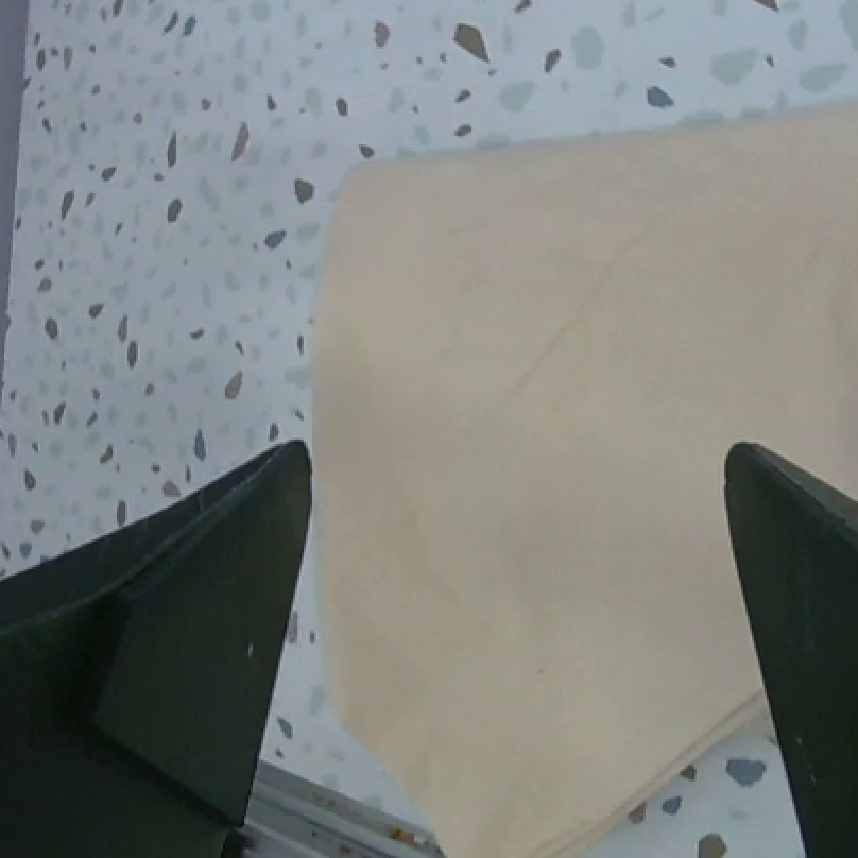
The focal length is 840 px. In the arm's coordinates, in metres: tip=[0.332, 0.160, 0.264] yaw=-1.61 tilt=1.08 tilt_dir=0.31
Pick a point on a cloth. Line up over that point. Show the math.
Cloth: at (557, 328)
Spot straight below the gripper: (831, 451)
Gap right in the image ~ -0.096 m
Gap up in the image ~ 0.052 m
Image right, in the arm's axes = (cos(yaw), sin(yaw)) = (cos(-1.61), sin(-1.61)) = (-0.039, -0.999)
Image up, in the arm's axes = (-sin(yaw), cos(yaw)) = (0.999, -0.039)
Move = gap right * image right + gap up * image up = -0.096 * (-0.039, -0.999) + 0.052 * (0.999, -0.039) = (0.056, 0.094) m
Target = tip + move = (0.332, 0.160) + (0.056, 0.094) = (0.388, 0.254) m
Distance to move = sqrt(0.056**2 + 0.094**2) = 0.109 m
Lined up already (within 0.02 m)? 0.109 >= 0.02, so no
